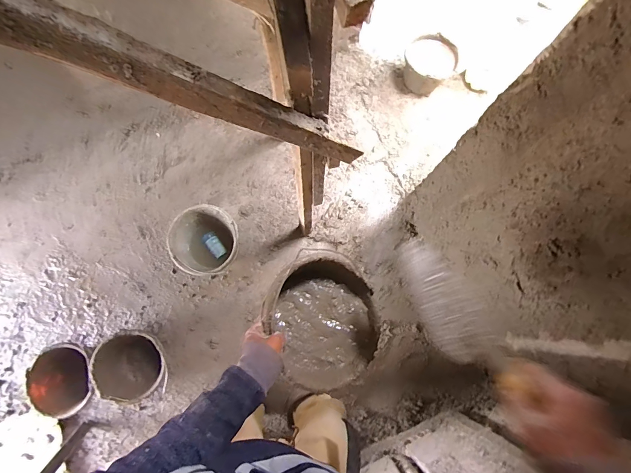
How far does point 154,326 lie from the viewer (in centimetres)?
128.4

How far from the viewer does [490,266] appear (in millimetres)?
1070

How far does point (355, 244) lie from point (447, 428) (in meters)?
0.711

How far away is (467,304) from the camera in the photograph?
1.212m

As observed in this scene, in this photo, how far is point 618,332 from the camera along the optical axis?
72.3cm

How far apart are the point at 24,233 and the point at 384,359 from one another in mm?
1493

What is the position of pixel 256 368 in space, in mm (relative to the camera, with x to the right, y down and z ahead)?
(-84, 185, 469)

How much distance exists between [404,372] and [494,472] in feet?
1.489

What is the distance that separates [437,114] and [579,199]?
0.947 meters

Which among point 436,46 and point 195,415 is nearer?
point 195,415

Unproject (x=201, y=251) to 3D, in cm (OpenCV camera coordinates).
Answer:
(-45.5, 6.2, 134.3)

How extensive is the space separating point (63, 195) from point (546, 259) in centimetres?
169.9

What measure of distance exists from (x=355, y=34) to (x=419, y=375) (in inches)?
58.00

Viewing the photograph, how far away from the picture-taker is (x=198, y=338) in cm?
126.0

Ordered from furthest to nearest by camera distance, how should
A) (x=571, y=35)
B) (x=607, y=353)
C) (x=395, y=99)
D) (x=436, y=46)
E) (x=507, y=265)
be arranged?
(x=395, y=99) → (x=436, y=46) → (x=507, y=265) → (x=607, y=353) → (x=571, y=35)

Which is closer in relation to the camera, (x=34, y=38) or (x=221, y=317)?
(x=34, y=38)

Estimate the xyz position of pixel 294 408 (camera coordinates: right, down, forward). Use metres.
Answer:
(-0.067, 0.538, 1.045)

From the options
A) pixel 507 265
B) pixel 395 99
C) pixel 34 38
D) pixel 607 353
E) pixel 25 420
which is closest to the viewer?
pixel 34 38

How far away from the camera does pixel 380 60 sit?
1.591 metres

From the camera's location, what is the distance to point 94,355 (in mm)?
1075

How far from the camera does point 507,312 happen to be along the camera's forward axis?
3.492 feet

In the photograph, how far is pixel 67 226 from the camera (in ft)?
4.428

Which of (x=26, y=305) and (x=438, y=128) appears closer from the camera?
(x=26, y=305)
